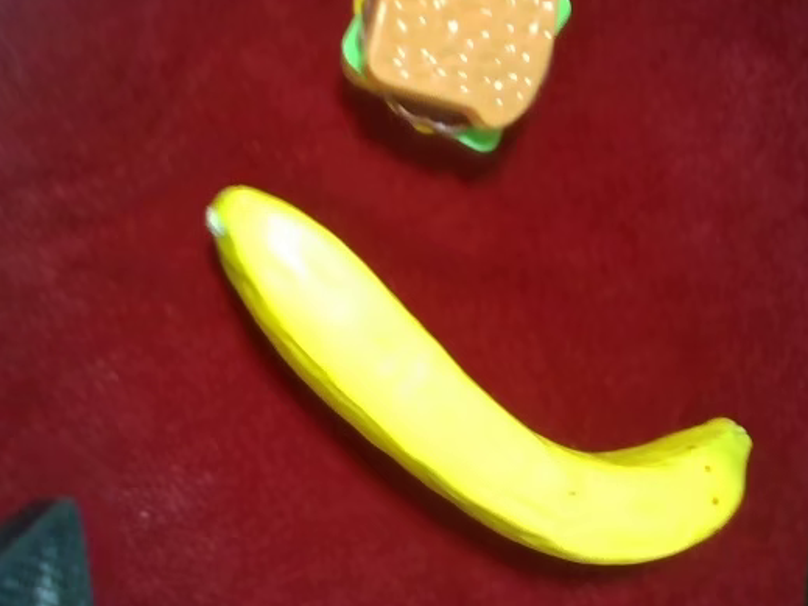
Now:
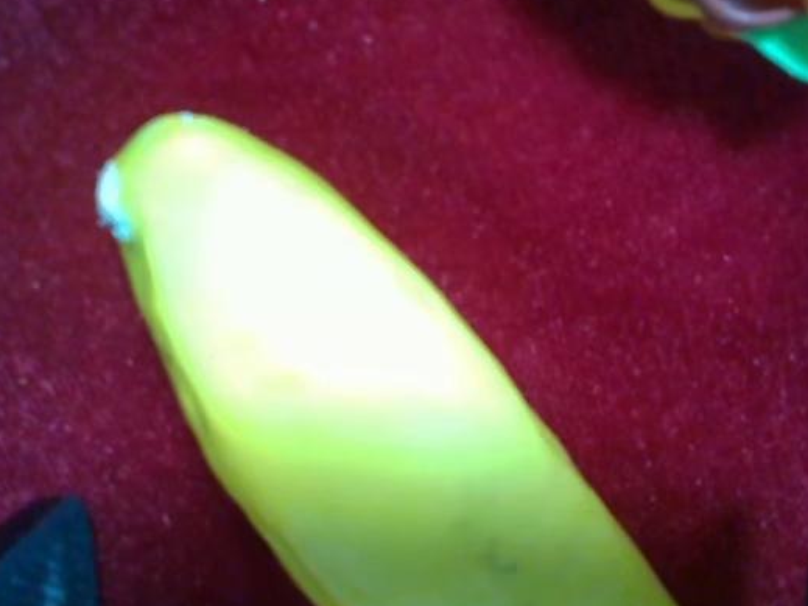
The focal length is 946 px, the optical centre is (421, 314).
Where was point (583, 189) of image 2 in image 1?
[402, 210]
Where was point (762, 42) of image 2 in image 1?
[460, 138]
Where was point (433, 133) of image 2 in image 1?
[332, 191]
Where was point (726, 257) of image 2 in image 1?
[474, 235]
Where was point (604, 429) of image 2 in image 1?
[431, 320]
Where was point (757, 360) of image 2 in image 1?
[498, 282]
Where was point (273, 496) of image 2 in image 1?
[286, 322]
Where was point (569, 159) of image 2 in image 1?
[394, 197]
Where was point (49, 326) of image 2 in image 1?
[177, 289]
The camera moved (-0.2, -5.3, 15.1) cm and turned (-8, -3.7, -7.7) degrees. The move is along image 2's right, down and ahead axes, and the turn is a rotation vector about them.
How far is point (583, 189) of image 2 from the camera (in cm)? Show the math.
Match in image 1: (402, 210)
Lens distortion: small
Corrected for the turn = (402, 210) rotated by (8, 3.7, 7.7) degrees = (487, 76)
Disparity in y = 76 - 189 = -113 px
Pixels from centre = 76 - 314 = -238 px
Depth = (focal length * move down - pixels from centre * move ahead) / disparity = (946 * (-5.3) - (-238) * 15.1) / (-113) = (-5013.8 - (-3593.8)) / (-113) = -1420 / (-113) = 12.6 cm
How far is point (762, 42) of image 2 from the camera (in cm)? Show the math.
Match in image 1: (460, 138)
Lens distortion: small
Corrected for the turn = (460, 138) rotated by (8, 3.7, 7.7) degrees = (557, 7)
Disparity in x = 557 - 762 = -205 px
Pixels from centre = 557 - 421 = 136 px
Depth = (focal length * move right - pixels from centre * move ahead) / disparity = (946 * (-0.2) - 136 * 15.1) / (-205) = (-189.2 - 2053.6) / (-205) = -2242.8 / (-205) = 10.9 cm
